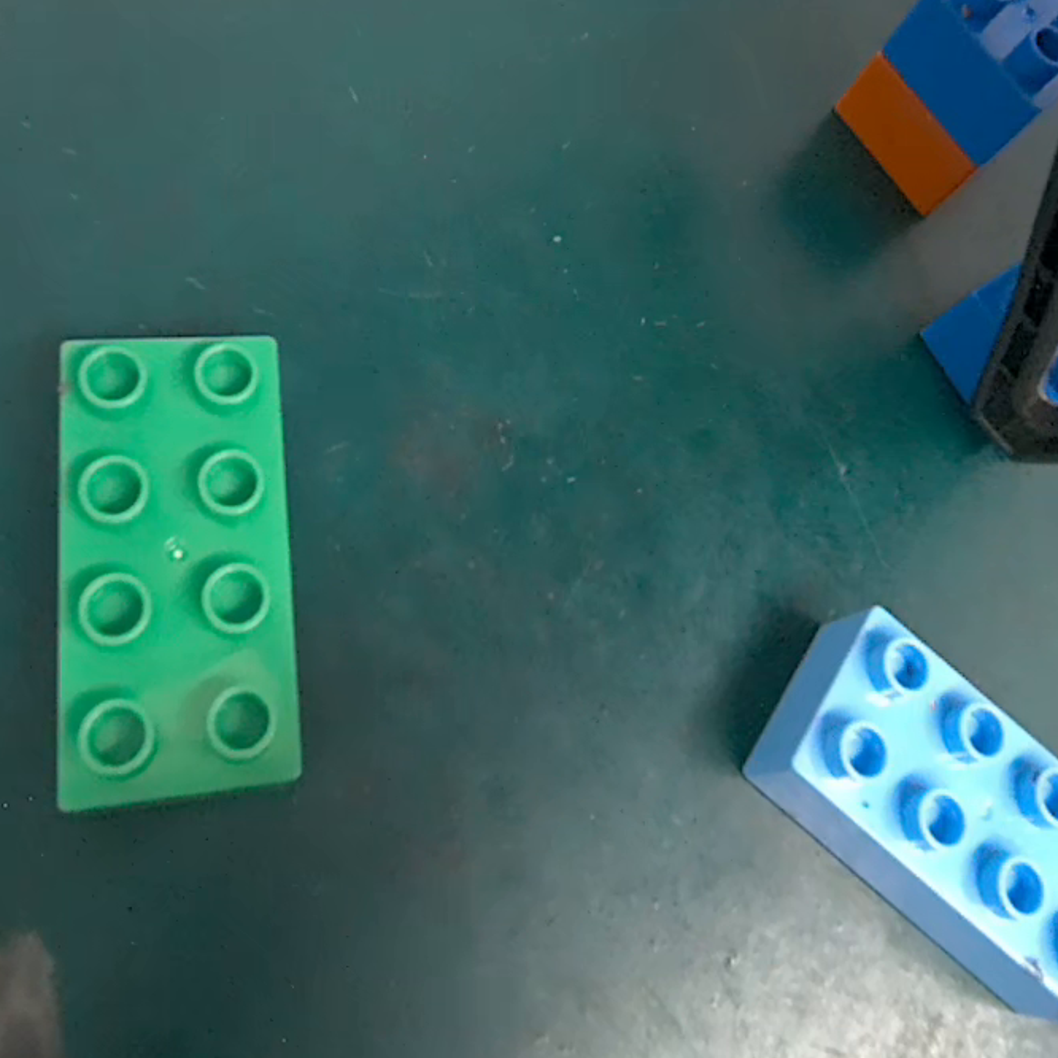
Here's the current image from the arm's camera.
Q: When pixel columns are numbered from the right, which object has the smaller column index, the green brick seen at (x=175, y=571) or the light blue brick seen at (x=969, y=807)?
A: the light blue brick
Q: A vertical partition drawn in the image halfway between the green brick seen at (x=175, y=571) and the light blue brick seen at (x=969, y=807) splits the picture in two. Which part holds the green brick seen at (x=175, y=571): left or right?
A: left
